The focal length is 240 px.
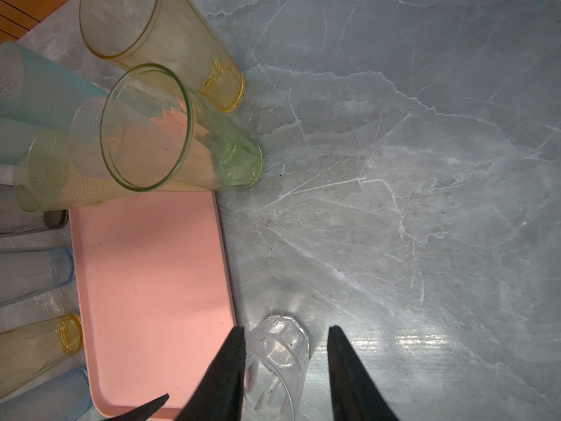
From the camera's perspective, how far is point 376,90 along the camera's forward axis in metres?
0.24

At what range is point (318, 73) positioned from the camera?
26.4 centimetres

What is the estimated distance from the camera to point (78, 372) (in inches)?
15.52

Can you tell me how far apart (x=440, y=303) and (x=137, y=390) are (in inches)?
16.50

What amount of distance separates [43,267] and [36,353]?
0.11 metres

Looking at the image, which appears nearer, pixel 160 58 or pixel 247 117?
pixel 160 58

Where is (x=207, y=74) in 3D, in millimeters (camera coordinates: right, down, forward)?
(-71, -124, 233)

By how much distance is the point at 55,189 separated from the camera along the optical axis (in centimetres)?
26.5

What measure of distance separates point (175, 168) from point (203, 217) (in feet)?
0.54

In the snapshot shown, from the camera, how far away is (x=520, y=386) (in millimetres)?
201

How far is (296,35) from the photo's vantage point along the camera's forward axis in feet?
0.90

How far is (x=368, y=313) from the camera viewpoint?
0.25 m

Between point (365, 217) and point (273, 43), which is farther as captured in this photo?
point (273, 43)

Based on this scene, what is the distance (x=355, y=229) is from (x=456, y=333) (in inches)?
5.07

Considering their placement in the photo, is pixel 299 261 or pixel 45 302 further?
pixel 45 302

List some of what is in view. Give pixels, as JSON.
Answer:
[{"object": "clear glass", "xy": [278, 350]}]

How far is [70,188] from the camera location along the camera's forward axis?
0.26 meters

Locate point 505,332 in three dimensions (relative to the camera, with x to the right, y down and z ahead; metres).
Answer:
(0.202, 0.102, 0.205)
